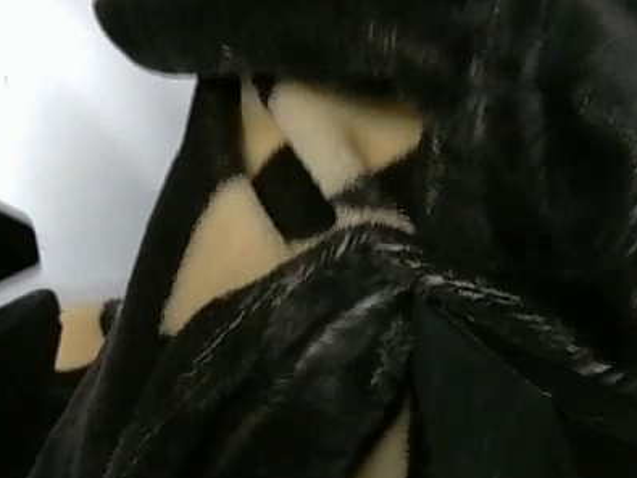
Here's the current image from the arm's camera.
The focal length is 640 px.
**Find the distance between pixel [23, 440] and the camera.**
0.121 m, roughly.

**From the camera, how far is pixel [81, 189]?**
Roughly 0.308 m.

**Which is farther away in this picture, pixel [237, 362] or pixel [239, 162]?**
Pixel [239, 162], I'd say.

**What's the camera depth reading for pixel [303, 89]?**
About 0.161 m from the camera.

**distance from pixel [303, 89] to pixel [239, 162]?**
Straight line: 0.027 m.

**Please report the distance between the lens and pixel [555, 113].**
Close to 0.138 m.

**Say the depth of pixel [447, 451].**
0.122 m, roughly.

